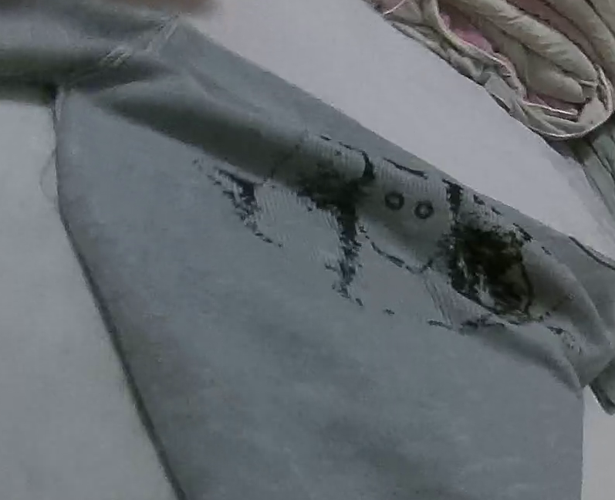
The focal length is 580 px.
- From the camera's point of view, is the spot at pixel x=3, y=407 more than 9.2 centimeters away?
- yes
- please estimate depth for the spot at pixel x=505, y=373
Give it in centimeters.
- The spot at pixel x=505, y=373 sits about 30.8 centimeters away.
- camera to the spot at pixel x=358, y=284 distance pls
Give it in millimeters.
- It's about 288 millimeters away.
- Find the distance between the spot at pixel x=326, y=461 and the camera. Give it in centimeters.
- Estimated at 19.6 centimeters.
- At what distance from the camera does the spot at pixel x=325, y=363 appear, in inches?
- It's about 9.1 inches away.
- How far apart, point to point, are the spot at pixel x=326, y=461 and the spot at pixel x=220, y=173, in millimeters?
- Estimated: 153 millimeters.
